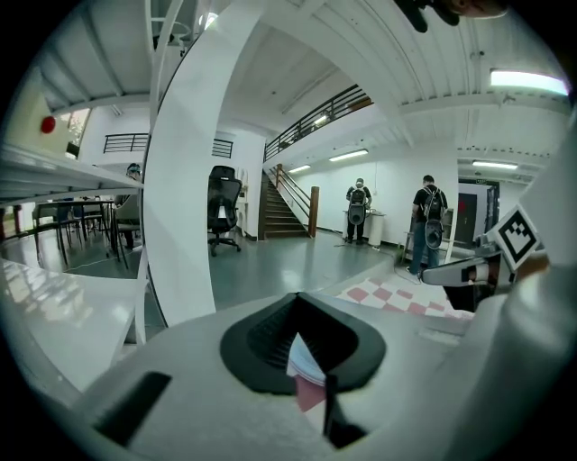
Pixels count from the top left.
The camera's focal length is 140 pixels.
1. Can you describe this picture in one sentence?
A fisheye view from a gripper shows a bright, white-walled room with a staircase, a black office chair, and two people in dark clothes standing in the background.
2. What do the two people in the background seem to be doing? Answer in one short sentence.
They are standing and seem to be working at something in front of them, though the exact task isn't clear.
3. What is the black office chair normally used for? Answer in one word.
Sitting
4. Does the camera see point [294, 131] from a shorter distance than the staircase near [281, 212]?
No.
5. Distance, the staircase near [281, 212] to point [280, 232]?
0.91 m.
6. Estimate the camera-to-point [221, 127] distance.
5.25 m.
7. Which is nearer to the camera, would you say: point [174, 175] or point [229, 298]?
Point [174, 175].
